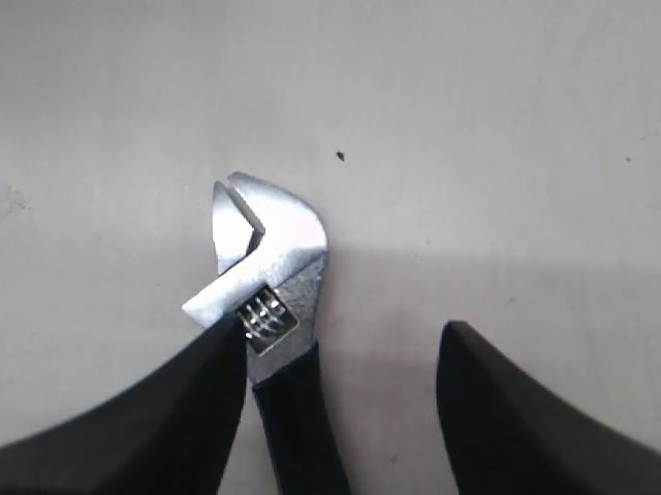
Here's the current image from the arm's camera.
Which is nearer to us in this shot, pixel (478, 380) or pixel (289, 397)? pixel (478, 380)
Depth to pixel (337, 138), please. Answer in metres. Round it. Leave out the unit. 0.16
distance from camera to pixel (571, 333)? Answer in metres. Round it. Leave out the unit. 0.16
What's the depth of pixel (67, 319) in this frame? Answer in metres. Round it. Leave out the unit. 0.16
Is pixel (252, 108) less than 0.39 meters away from where the picture was taken? Yep
Pixel (337, 138) from pixel (538, 124), distance? Answer in metres. Round it. Leave out the unit. 0.06
How far back from the lens is pixel (538, 124)? Answer in metres. Round it. Leave out the unit. 0.16
